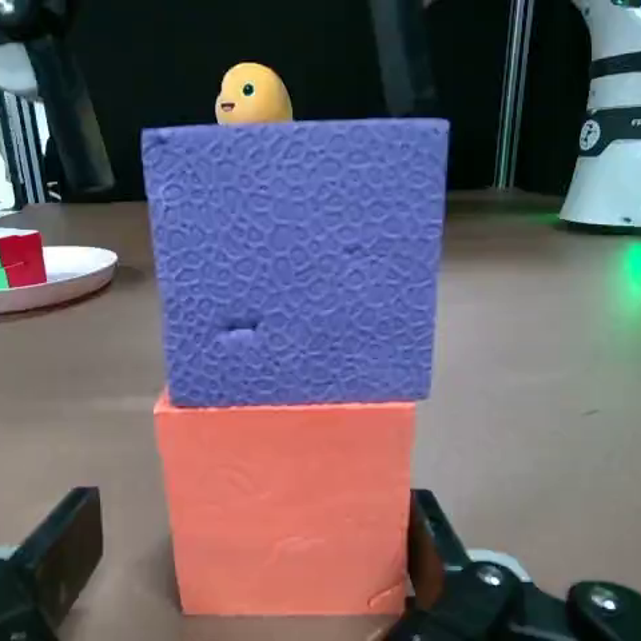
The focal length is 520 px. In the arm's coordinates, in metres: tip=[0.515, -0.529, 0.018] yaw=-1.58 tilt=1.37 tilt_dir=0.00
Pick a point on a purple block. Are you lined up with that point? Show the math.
Purple block: pixel (298, 230)
Where the gripper would land if it went straight down: (261, 550)
Error right in the picture ≈ 0.015 m
Error up in the picture ≈ -0.026 m, ignoring height (the point only appears above the landing spot because of the viewpoint)
Picture right, in the arm's axes = (cos(yaw), sin(yaw)) = (cos(-1.58), sin(-1.58)) = (-0.009, -1.000)
Picture up, in the arm's axes = (-sin(yaw), cos(yaw)) = (1.000, -0.009)
Move = error right · picture right + error up · picture up = 0.015 · (-0.009, -1.000) + (-0.026) · (1.000, -0.009) = (-0.026, -0.015) m
Target = tip + move = (0.515, -0.529) + (-0.026, -0.015) = (0.489, -0.544) m
Length of the move = √((-0.026)² + (-0.015)²) = 0.030 m
Lined up (within 0.02 m)? 0.030 ≥ 0.02, so no
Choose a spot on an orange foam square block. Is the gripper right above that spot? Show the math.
Orange foam square block: pixel (289, 497)
Where the gripper would land if it went straight down: (261, 550)
Error right in the picture ≈ 0.010 m
Error up in the picture ≈ -0.025 m, ignoring height (the point only appears above the landing spot because of the viewpoint)
Picture right, in the arm's axes = (cos(yaw), sin(yaw)) = (cos(-1.58), sin(-1.58)) = (-0.009, -1.000)
Picture up, in the arm's axes = (-sin(yaw), cos(yaw)) = (1.000, -0.009)
Move = error right · picture right + error up · picture up = 0.010 · (-0.009, -1.000) + (-0.025) · (1.000, -0.009) = (-0.025, -0.010) m
Target = tip + move = (0.515, -0.529) + (-0.025, -0.010) = (0.490, -0.539) m
Length of the move = √((-0.025)² + (-0.010)²) = 0.027 m
Lined up (within 0.02 m)? 0.027 ≥ 0.02, so no
